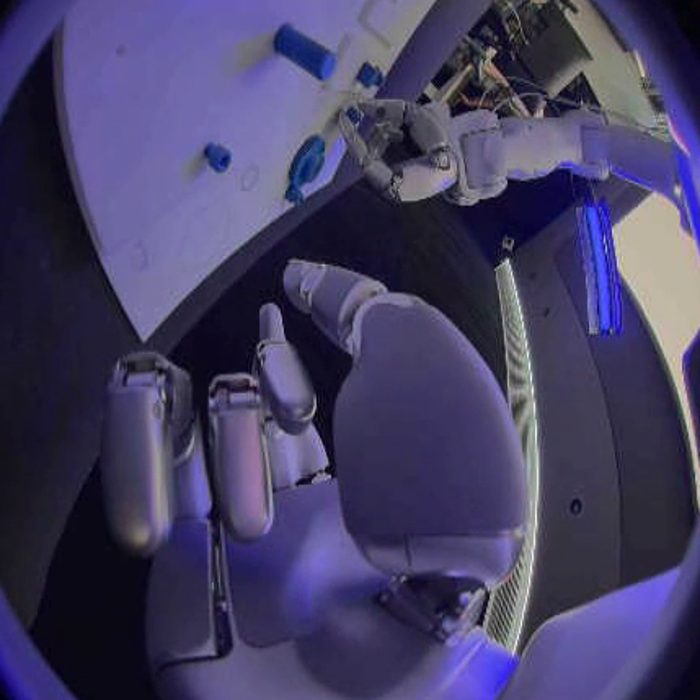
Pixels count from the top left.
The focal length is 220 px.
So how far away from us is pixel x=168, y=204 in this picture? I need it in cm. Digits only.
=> 10.1
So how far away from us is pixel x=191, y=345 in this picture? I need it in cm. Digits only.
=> 25.4
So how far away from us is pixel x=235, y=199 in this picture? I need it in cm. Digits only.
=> 17.3
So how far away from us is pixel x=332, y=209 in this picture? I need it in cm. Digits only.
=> 51.4
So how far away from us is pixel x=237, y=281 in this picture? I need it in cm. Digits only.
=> 31.5
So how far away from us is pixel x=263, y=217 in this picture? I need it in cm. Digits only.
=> 25.4
